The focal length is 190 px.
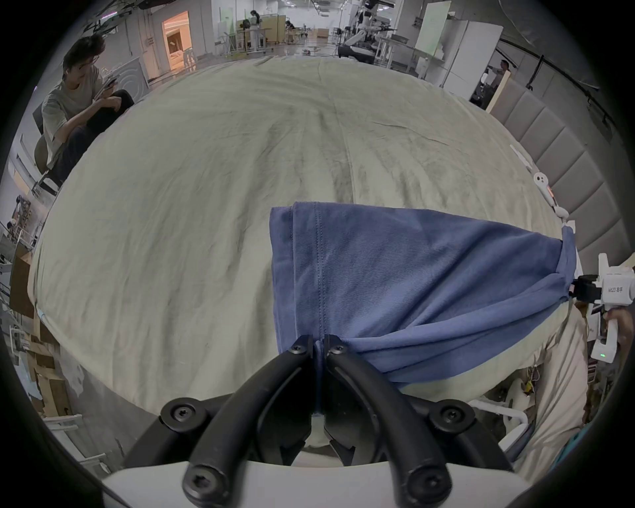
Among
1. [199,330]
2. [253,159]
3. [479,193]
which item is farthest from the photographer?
[479,193]

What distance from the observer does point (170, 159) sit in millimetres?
178

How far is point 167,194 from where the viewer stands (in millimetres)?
154

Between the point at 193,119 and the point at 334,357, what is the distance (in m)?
0.39

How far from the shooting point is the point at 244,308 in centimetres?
11.9

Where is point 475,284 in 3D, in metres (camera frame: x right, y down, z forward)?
(0.144, 0.027, 0.132)

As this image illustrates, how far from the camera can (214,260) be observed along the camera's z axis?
130 mm

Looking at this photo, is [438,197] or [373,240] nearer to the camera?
[373,240]

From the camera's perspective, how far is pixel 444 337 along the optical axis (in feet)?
0.38

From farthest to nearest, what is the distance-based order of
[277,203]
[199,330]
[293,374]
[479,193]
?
[479,193]
[277,203]
[199,330]
[293,374]

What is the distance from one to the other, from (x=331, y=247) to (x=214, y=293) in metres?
0.09

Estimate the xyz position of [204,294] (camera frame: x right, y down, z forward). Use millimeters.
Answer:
(-83, 29, 120)

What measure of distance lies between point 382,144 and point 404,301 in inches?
8.05

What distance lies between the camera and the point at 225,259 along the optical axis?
0.13 m

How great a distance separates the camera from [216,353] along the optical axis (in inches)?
4.11

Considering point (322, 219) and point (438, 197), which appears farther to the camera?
point (438, 197)

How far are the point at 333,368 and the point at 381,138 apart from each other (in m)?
0.27

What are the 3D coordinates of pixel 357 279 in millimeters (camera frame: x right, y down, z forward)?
(27, 17, 128)

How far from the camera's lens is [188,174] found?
0.17 m

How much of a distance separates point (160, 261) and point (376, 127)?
1.044 feet

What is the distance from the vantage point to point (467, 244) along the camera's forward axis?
13.8cm

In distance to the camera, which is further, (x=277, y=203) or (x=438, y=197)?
(x=438, y=197)

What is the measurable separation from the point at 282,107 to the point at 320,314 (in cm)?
30.4
